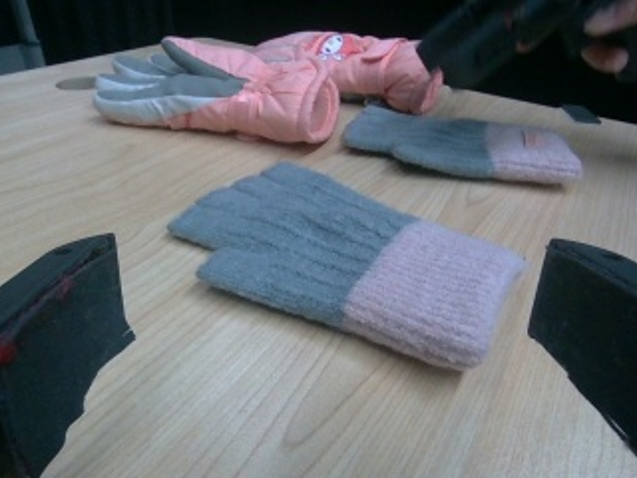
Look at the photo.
Q1. How far apart are the spot at pixel <514, 261> and the pink padded glove at <353, 60> in real space, point to point, in centimetres? No need to be exact. Leave out the unit.
A1. 26

Q2. Can you tell how far the spot at pixel <498, 419> is from the camera, in centimetres? No need to be exact. Leave out the unit.
A2. 15

Q3. Which of these two is further from the camera: the spot at pixel <636, 154>, the spot at pixel <176, 277>?
A3. spot at pixel <636, 154>

Q4. What's the 3D distance the spot at pixel <636, 154> to the spot at pixel <498, 419>, in centimetres? No need to be exact. Leave out the unit.
A4. 30

Q5. How far is the spot at pixel <514, 261> from where the picture was taken, in centimetres? No need to be exact. Leave out the unit.
A5. 19

